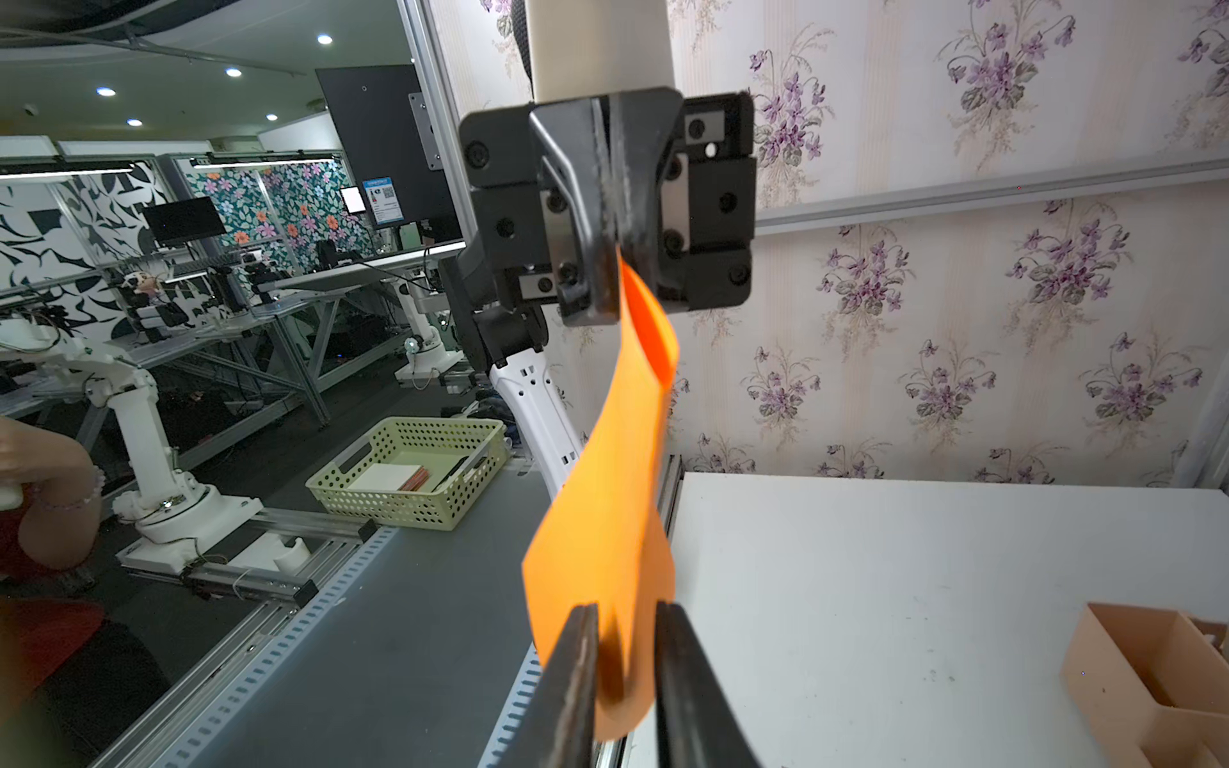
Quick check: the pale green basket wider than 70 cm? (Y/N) N
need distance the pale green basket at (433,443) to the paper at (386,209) About 43.4 cm apart.
